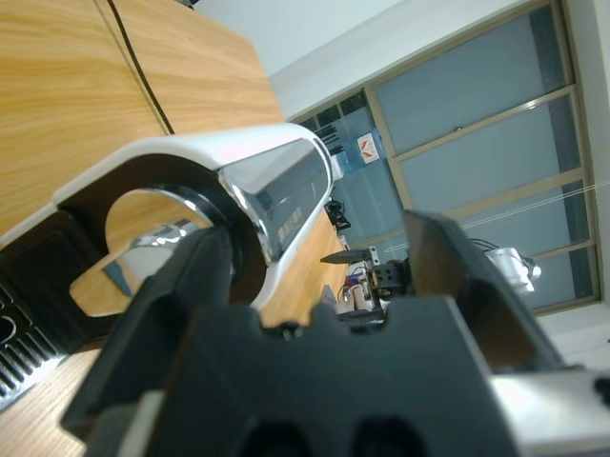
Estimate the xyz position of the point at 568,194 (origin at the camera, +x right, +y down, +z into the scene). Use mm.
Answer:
(2292, -466, 2486)

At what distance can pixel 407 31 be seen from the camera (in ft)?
6.72

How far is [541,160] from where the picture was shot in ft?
7.94

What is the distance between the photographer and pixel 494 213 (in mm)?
2689

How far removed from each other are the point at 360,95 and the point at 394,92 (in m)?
0.28

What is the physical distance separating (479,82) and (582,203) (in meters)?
1.45

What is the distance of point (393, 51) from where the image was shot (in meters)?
2.11

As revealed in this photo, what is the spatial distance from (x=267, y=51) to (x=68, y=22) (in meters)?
2.34

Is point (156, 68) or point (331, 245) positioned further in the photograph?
point (331, 245)

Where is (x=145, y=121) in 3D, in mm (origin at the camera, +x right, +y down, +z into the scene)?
(-217, -164, 368)

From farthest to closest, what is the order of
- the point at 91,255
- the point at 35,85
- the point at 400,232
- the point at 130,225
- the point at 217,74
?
1. the point at 400,232
2. the point at 217,74
3. the point at 35,85
4. the point at 91,255
5. the point at 130,225

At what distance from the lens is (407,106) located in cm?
242.7

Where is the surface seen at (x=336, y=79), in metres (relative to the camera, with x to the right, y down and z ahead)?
(0.204, -1.337, 2.256)

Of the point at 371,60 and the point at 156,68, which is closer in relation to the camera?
the point at 156,68

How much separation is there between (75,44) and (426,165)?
2.71m

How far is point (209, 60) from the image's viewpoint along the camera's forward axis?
57.0 centimetres

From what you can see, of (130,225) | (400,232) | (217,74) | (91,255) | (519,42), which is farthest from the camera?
(400,232)

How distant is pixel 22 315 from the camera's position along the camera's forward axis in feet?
0.60

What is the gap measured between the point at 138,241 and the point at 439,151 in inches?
112.09

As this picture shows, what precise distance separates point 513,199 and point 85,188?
317.7cm

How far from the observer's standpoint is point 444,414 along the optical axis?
40 mm

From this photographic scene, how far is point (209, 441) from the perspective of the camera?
40mm
